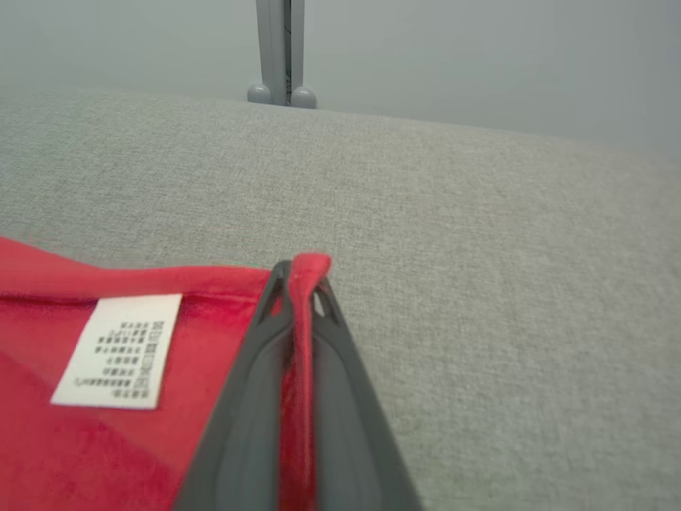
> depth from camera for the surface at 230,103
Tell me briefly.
It's roughly 26.0 cm from the lens.
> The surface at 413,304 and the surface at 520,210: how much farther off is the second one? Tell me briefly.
It's 5.0 cm deeper.
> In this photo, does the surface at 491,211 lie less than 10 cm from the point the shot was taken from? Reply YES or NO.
NO
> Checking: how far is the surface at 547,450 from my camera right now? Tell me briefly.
12.0 cm, roughly.
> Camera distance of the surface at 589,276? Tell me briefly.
Approximately 17.2 cm.
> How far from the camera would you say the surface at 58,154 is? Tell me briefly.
18.9 cm.
